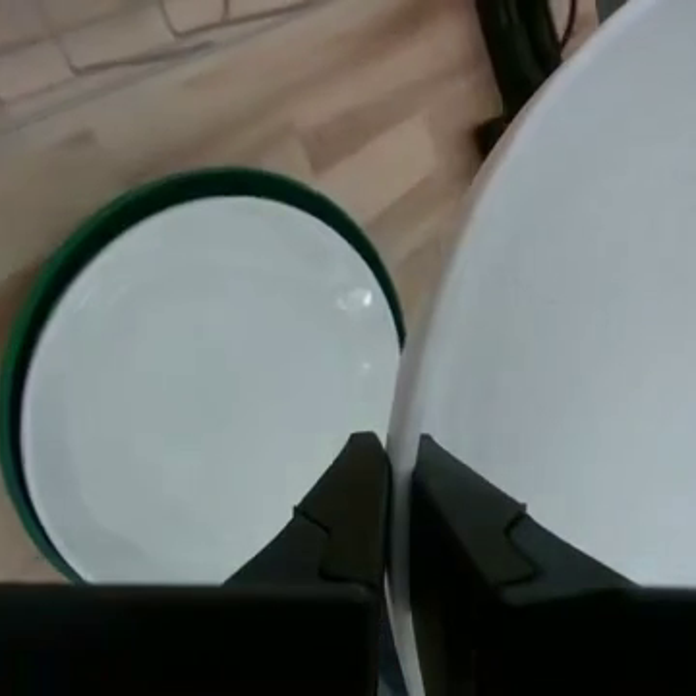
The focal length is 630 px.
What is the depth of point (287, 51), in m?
0.401
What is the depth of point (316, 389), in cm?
37.1
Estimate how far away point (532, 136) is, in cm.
10.7
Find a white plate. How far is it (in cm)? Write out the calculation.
Pixel: (215, 360)
Edges: (44, 529), (347, 242)
Span in pixels = √((347 - 44)² + (529 - 242)²) = 417 px
True span ≈ 21.6 cm
Depth = focal length · true span / span in pixels = 630 · 21.6 / 417 = 32.6 cm
